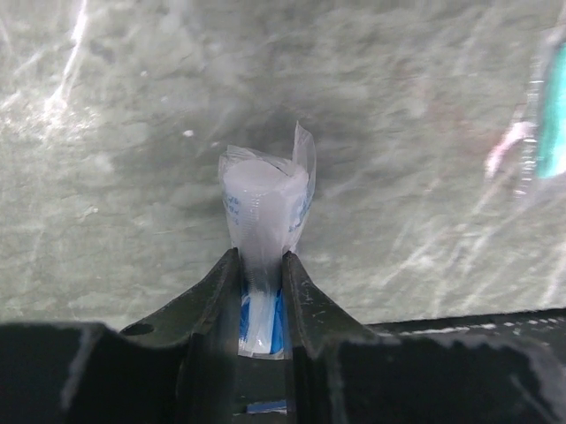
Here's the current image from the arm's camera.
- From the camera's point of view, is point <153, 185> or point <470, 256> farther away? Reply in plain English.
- It would be point <470, 256>.
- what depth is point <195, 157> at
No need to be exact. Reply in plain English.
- About 15 centimeters.
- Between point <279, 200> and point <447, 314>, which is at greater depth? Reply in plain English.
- point <447, 314>
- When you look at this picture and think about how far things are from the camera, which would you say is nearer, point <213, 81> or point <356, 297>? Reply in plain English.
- Point <213, 81> is nearer the lens.
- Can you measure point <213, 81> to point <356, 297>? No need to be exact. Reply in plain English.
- Best guess: 14 centimeters.
